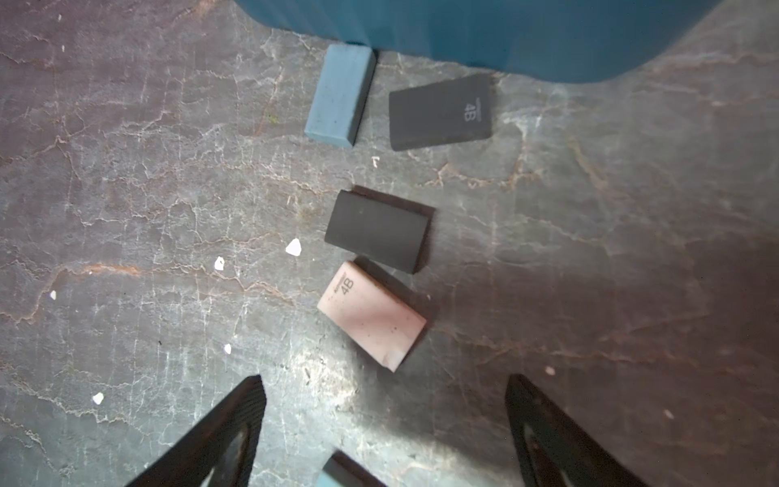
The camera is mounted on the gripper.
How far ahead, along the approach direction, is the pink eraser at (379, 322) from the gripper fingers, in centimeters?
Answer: Close to 2.8 centimeters.
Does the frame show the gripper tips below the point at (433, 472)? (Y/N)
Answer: N.
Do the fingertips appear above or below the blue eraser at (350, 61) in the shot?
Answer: In the shot, the fingertips are below the blue eraser at (350, 61).
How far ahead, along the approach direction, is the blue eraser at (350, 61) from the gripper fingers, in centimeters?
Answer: Close to 9.4 centimeters.
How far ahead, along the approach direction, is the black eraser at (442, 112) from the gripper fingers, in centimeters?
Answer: Close to 6.8 centimeters.
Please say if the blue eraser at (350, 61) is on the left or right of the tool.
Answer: Left!
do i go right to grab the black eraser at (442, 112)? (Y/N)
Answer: Y.
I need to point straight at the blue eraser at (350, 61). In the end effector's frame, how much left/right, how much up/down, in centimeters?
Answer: The alignment correction needed for the blue eraser at (350, 61) in the gripper's frame is 1.8 centimeters to the left and 10.1 centimeters up.
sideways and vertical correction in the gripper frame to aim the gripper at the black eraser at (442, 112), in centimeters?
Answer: Go 2.4 centimeters to the right and 8.1 centimeters up.
